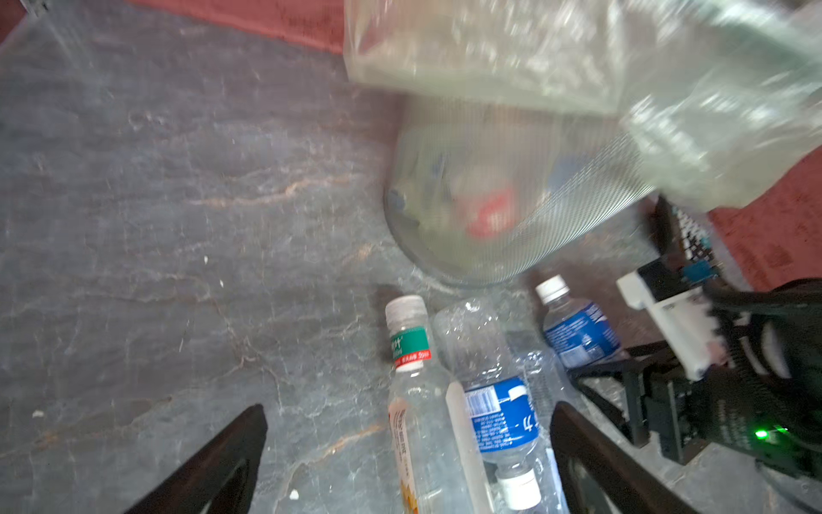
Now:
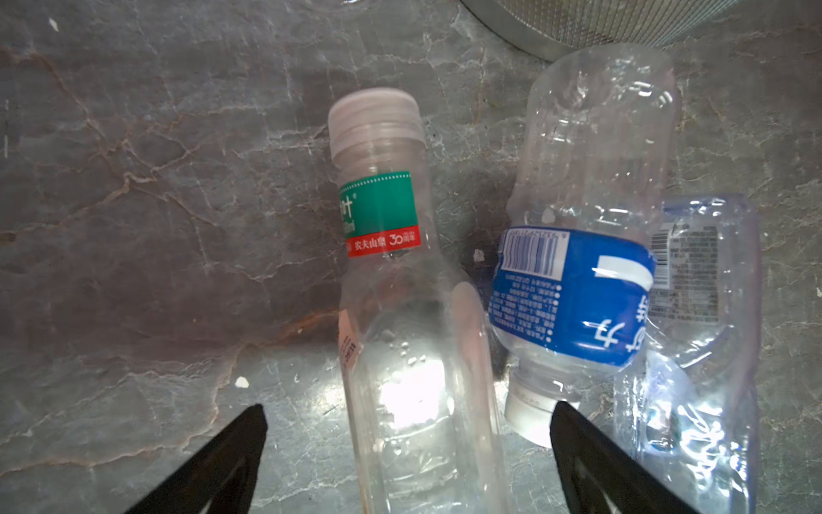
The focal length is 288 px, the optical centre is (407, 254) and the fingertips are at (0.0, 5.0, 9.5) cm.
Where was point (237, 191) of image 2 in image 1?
[303, 362]
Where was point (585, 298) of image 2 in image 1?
[512, 412]
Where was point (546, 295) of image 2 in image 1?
[499, 420]
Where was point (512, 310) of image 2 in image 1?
[487, 438]
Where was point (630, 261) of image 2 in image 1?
[519, 386]
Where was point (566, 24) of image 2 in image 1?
[462, 276]
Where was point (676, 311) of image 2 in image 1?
[540, 412]
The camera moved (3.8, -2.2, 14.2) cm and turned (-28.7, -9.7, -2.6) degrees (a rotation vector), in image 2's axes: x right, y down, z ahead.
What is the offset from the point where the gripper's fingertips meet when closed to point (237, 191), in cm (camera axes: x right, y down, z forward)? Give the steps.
Match in image 1: (303, 362)
Lens distortion: small
Without the rotation = (303, 362) rotated by (28.7, 9.7, 2.6) degrees = (359, 208)
Parallax in x = 359 − 237 = 122 px
Pixels from centre = 359 − 407 = -48 px
Depth = (focal length × move right − pixels from centre × move ahead) / parallax = (288 × 3.8 − (-48) × 14.2) / 122 = (1094.4 − (-681.6)) / 122 = 1776 / 122 = 14.6 cm
Right of the camera ≈ -8.7 cm
Down from the camera ≈ -3.0 cm
From the fingertips = (right, down, depth) − fingertips = (-8.7, -3.0, 14.6) − (0.0, 5.0, 9.5) = (-8.7, -8.0, 5.1) cm
Would closing now pinch that exact spot? no
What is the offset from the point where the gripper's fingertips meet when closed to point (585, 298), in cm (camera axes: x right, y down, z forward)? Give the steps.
Match in image 1: (512, 412)
Lens distortion: small, but non-square pixels can throw off triangulation
Depth ≈ 11.1 cm
Right of the camera = (x − centre x) × depth / focal length = (585 − 407) × 11.1 / 288 = 6.9 cm
Down from the camera = (y − centre y) × depth / focal length = (298 − 254) × 11.1 / 288 = 1.7 cm
From the fingertips = (right, down, depth) − fingertips = (6.9, 1.7, 11.1) − (0.0, 5.0, 9.5) = (6.9, -3.3, 1.6) cm
Would closing now pinch that exact spot? no
